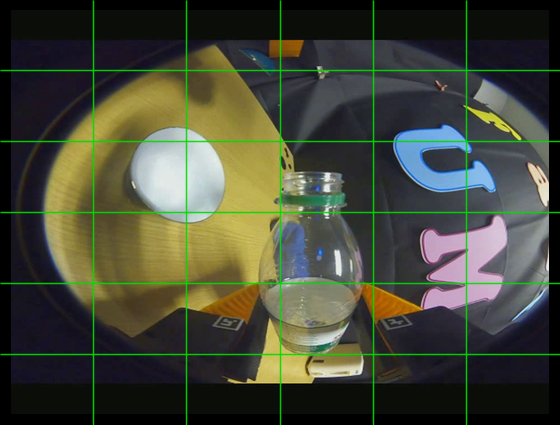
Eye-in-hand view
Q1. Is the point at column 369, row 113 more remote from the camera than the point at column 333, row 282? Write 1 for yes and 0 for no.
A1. 1

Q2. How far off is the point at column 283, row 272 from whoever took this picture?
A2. 9.1 centimeters

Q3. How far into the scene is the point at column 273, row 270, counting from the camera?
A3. 9.5 centimeters

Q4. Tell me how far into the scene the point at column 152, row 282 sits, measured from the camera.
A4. 11.1 centimeters

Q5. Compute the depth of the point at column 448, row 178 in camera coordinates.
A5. 35.1 centimeters

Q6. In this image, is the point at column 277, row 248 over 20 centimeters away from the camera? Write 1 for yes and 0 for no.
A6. 0

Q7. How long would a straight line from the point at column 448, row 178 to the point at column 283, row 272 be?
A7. 55.6 centimeters

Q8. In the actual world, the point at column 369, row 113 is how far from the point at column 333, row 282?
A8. 69.0 centimeters

